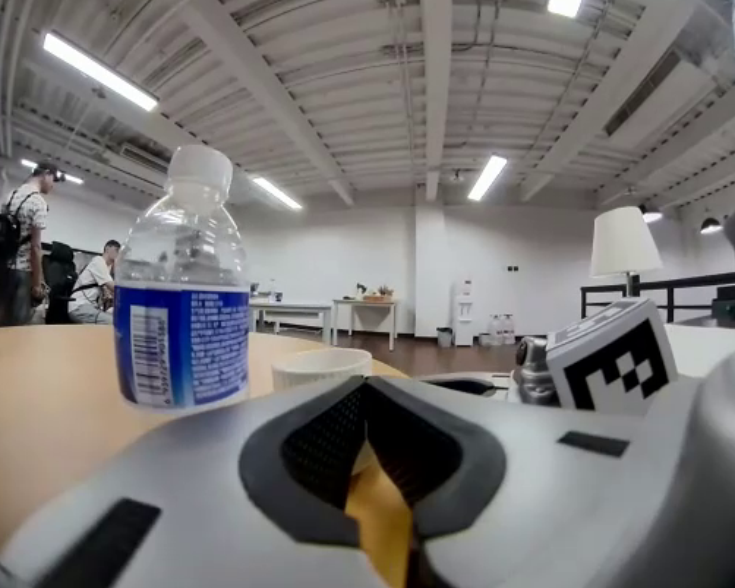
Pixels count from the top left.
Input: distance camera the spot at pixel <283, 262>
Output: 4.14 m
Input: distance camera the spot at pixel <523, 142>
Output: 2.10 m
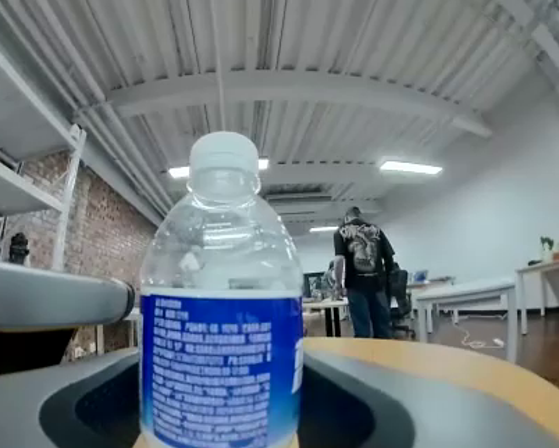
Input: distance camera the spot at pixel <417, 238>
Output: 3.96 m
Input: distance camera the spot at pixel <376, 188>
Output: 4.45 m
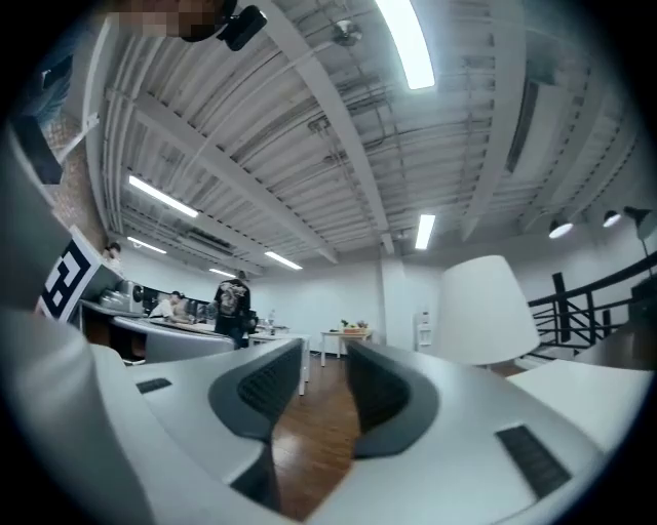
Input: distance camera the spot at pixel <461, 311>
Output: 0.20 m
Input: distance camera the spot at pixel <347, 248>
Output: 4.02 m
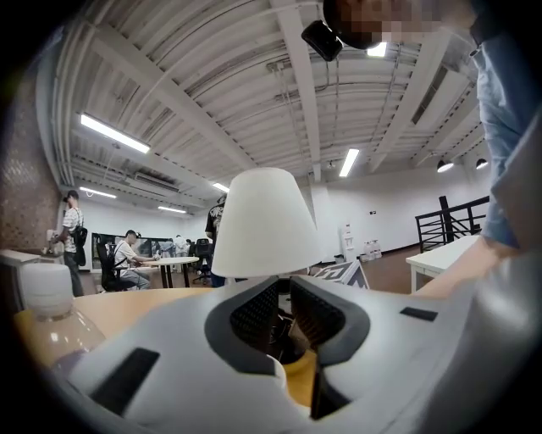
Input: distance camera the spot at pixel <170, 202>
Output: 3.54 m
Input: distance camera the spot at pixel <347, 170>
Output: 2.57 m
